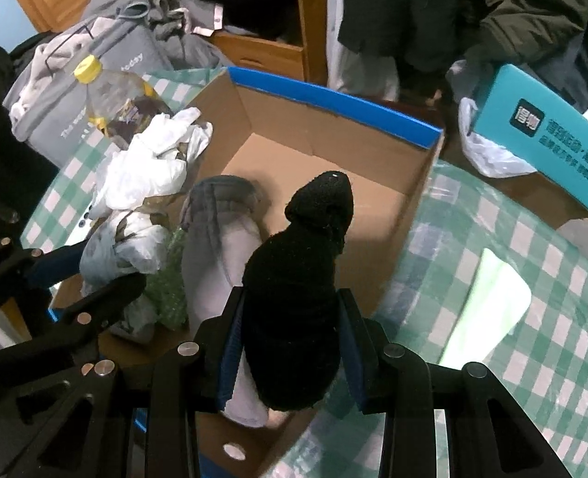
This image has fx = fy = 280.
1. Guess how far the black sock located at (299, 287) is from the lens. (Unit: millimeters)
102
2. From the camera, how far is the spot at pixel (226, 140) (millimeters)?
315
3. Judging from the image, how far is the grey cloth roll located at (216, 259) from the black sock located at (299, 287) (millimeters)?
131
4. From where the camera sits, does the spot at pixel (299, 167) lie nearer than the pale green cloth located at (488, 296)?
no
5. Camera distance of the grey cloth roll located at (216, 259) (millimeters)?
217
6. What distance is the spot at pixel (455, 333) from the camera at (millimeters)?
233
